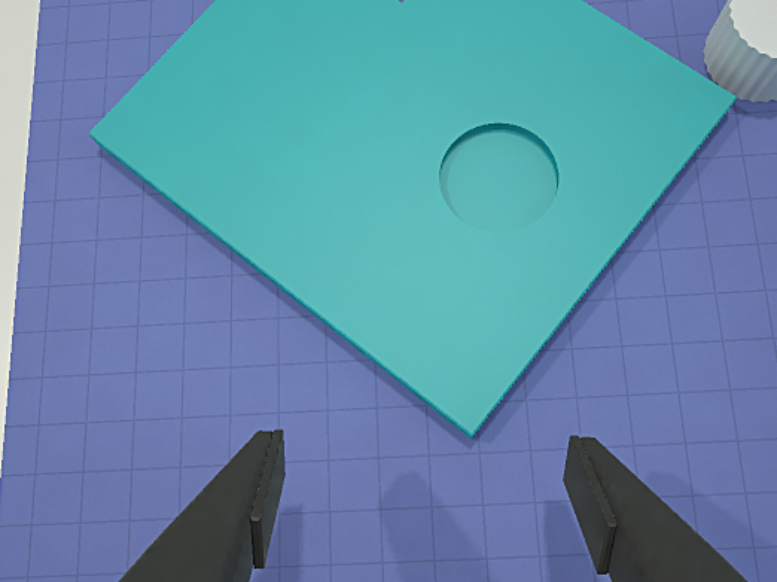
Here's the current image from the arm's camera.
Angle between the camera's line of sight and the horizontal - 72 degrees
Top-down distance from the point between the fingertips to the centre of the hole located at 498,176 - 3.2 in
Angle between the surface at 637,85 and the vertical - 90 degrees
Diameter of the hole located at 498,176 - 1.3 in
